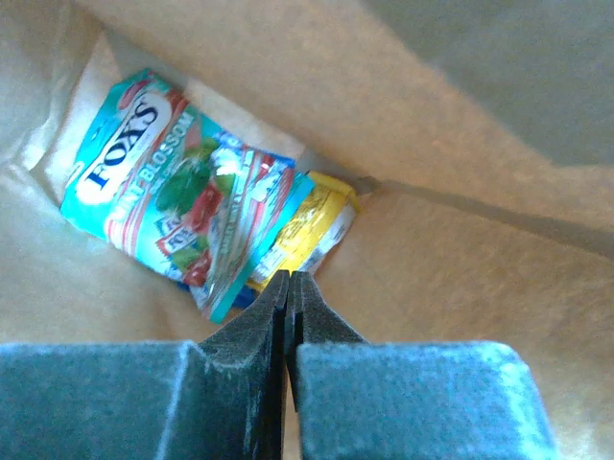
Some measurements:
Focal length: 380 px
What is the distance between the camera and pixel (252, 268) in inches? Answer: Approximately 11.3 inches.
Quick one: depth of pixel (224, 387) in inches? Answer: Close to 1.7 inches.
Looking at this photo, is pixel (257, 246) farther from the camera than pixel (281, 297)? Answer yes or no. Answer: yes
